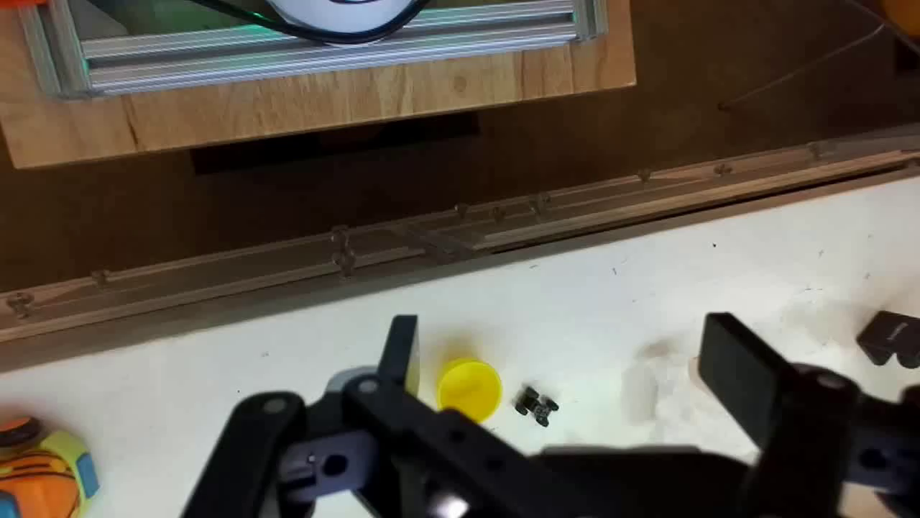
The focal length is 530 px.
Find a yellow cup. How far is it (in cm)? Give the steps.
Position in the image: (471, 382)
Endpoints: (440, 378), (499, 399)
Size in pixels = √((499 − 440)² + (399 − 378)²) = 63 px
True size ≈ 5.6 cm
Distance = focal length × true size / size in pixels = 530 × 5.6 / 63 = 47.1 cm
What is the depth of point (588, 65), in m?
0.57
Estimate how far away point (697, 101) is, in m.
1.46
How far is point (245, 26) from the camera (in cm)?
46.6
